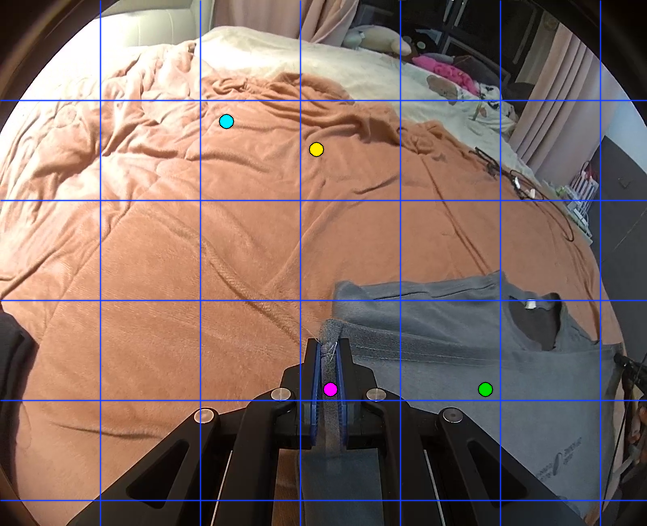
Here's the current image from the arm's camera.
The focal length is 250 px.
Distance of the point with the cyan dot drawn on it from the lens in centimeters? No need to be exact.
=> 32
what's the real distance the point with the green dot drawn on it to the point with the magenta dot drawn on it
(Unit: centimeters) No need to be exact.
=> 14
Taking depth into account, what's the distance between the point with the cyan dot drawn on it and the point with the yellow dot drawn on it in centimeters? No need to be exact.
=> 17
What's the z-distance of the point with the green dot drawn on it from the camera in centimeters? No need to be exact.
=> 16
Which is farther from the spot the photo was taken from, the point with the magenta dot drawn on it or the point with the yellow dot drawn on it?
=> point with the yellow dot drawn on it
